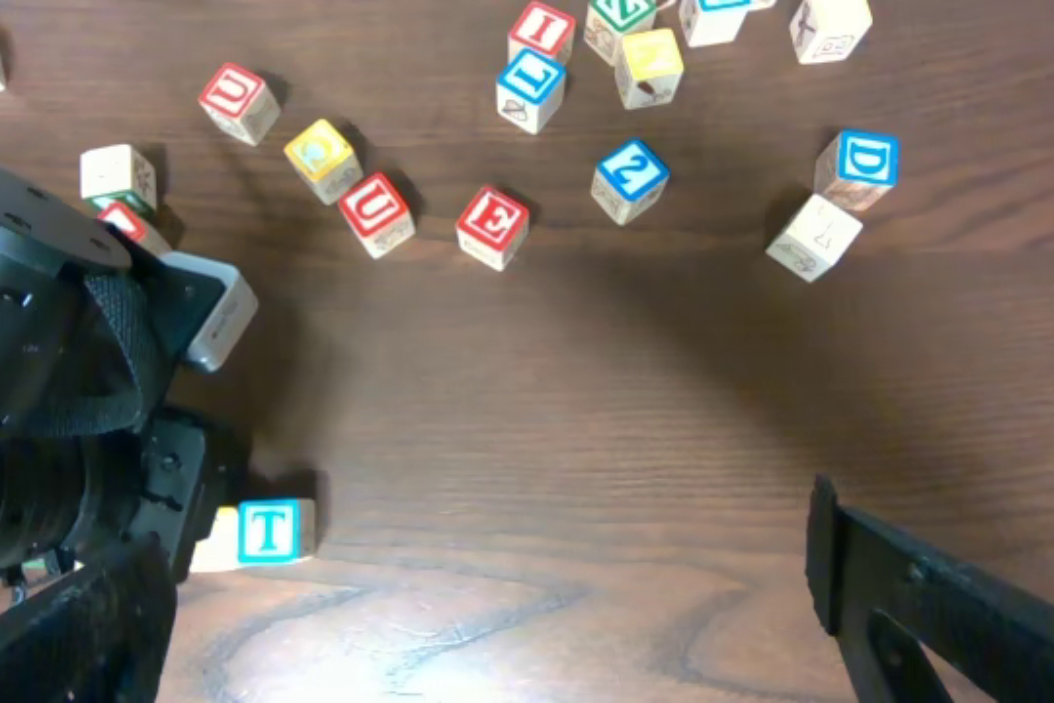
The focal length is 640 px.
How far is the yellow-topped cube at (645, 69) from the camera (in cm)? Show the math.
Real size ≈ 3.8 cm
Edge pixels: (615, 75), (682, 62)
Size in the image = √((682 − 615)² + (75 − 62)²) = 68 px
Depth = focal length × real size / size in the image = 640 × 3.8 / 68 = 35.8 cm
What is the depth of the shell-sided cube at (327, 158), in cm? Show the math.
Real size ≈ 3.2 cm
Edge pixels: (303, 180), (346, 143)
Size in the image = √((346 − 303)² + (180 − 143)²) = 57 px
Depth = focal length × real size / size in the image = 640 × 3.2 / 57 = 35.9 cm
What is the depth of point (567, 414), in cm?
34.6
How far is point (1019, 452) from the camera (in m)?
0.331
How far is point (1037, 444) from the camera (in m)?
0.331
